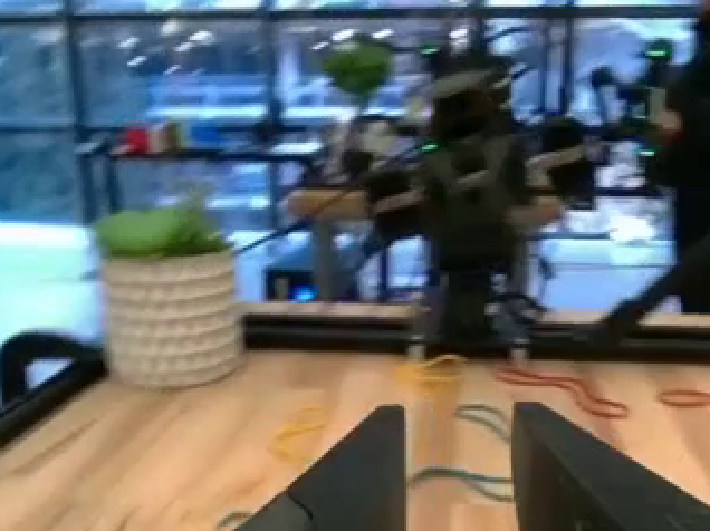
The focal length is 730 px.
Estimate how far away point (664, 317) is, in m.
0.870
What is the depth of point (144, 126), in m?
4.045
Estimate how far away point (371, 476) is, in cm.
8.0
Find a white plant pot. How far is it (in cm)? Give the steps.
Pixel: (168, 295)
Endpoints: (106, 325), (240, 317)
Size in the image = sqrt((240 - 106)^2 + (325 - 317)^2) = 134 px
Real size: about 12.6 cm
Distance from the camera = focal length * real size / size in the image = 730 * 12.6 / 134 = 68.6 cm
